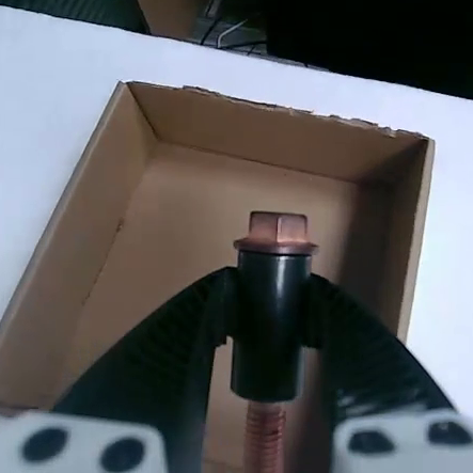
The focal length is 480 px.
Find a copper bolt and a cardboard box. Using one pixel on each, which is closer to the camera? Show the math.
Copper bolt: pixel (264, 427), depth ≈ 12.9 cm
Cardboard box: pixel (176, 166), depth ≈ 27.4 cm
Compare the depths: 12.9 < 27.4
Answer: copper bolt
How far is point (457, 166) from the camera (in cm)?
26.4
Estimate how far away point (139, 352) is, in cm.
9.9
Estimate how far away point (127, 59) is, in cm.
31.1
